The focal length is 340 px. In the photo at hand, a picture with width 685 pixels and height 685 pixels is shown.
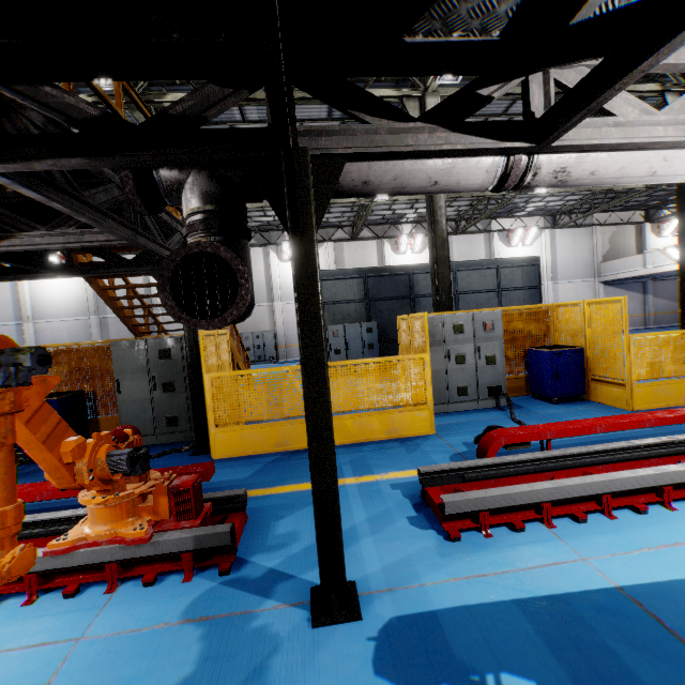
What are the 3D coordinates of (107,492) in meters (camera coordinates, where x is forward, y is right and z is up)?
(3.09, -2.12, -1.35)

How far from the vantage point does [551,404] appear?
25.1 ft

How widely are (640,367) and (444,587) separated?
6.60 metres

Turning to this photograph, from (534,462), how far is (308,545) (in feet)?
9.37

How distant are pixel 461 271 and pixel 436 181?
1322 cm

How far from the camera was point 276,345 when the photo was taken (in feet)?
78.2

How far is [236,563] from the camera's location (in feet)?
10.5

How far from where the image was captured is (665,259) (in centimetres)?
2102

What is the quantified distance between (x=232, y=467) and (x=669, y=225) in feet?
114

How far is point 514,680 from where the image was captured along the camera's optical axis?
6.53ft

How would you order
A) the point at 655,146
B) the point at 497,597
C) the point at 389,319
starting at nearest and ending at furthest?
the point at 497,597 < the point at 655,146 < the point at 389,319

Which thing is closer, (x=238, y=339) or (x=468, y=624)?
(x=468, y=624)

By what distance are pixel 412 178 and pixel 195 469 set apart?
3800 millimetres

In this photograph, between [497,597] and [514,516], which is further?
[514,516]

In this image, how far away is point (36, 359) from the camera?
7.66 ft

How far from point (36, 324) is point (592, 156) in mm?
29529

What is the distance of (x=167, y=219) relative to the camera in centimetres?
540

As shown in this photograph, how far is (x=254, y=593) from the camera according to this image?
111 inches

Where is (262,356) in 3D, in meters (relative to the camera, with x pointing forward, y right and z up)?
(23.28, -5.42, -0.98)

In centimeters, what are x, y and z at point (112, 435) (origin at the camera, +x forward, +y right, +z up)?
(343, -230, -93)

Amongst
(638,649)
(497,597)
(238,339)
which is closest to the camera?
(638,649)

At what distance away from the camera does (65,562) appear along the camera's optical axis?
9.69ft
